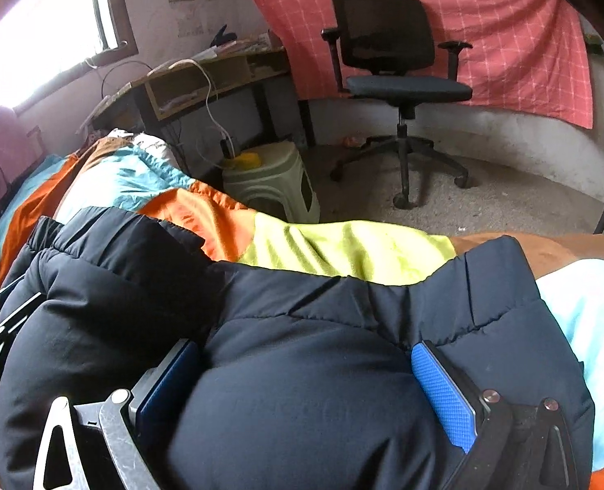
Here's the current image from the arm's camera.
measured depth of point (189, 134) (m): 1.025
point (284, 126) depth value (m): 1.575
point (200, 79) or point (382, 235) farther away: point (200, 79)
